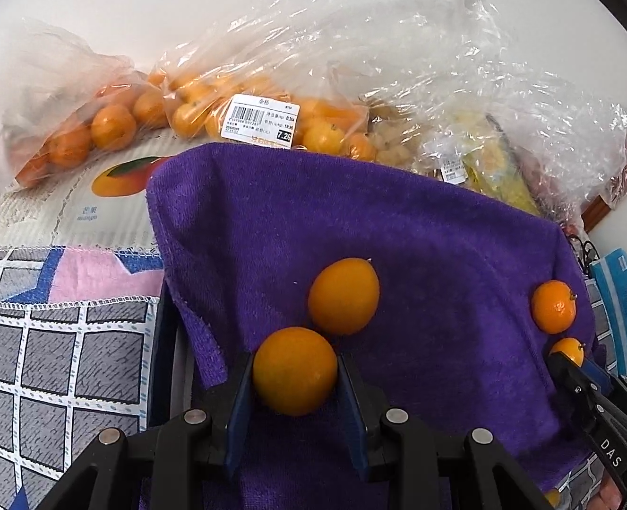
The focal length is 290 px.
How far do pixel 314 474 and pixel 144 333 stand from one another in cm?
10.1

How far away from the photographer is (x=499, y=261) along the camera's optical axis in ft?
0.672

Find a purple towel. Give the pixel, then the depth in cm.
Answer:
(394,224), 18.8 cm

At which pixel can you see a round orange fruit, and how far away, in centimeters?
[295, 387], 9.2 centimeters

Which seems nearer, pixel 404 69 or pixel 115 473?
pixel 115 473

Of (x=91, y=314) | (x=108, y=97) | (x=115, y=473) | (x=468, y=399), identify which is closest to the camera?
(x=115, y=473)

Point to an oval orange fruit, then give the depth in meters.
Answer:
[343, 296], 0.122 meters

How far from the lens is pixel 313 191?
0.555 ft

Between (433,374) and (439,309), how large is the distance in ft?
0.137

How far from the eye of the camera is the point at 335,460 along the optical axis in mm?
104

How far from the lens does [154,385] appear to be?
82mm

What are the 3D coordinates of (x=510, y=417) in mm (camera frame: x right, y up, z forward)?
(130, -98, 134)

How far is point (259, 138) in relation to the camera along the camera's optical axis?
7.66 inches

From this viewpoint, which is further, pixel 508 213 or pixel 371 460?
pixel 508 213

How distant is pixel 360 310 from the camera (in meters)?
0.124

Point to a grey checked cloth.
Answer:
[16,361]

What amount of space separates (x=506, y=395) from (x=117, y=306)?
9.22 inches

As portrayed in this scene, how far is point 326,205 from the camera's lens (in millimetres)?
174

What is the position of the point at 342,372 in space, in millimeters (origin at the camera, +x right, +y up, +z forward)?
(11, -40, 95)

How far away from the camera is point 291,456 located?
0.332ft

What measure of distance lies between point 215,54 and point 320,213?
0.150m
